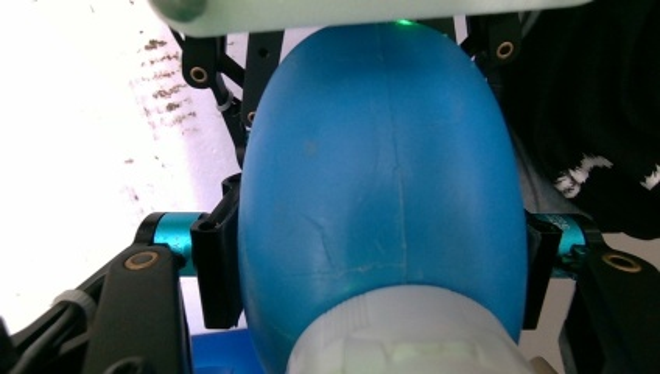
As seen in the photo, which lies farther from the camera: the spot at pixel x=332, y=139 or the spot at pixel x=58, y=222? the spot at pixel x=58, y=222
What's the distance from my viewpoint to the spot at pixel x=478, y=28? around 3.6 inches
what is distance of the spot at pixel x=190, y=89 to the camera around 10.2 inches
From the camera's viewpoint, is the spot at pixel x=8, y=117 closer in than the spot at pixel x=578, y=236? nope
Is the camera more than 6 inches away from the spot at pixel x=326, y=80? nope
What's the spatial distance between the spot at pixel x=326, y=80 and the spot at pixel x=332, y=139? around 0.5 inches
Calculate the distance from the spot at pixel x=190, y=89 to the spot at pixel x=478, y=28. around 9.0 inches
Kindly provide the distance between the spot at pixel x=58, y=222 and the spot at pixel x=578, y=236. around 14.6 inches
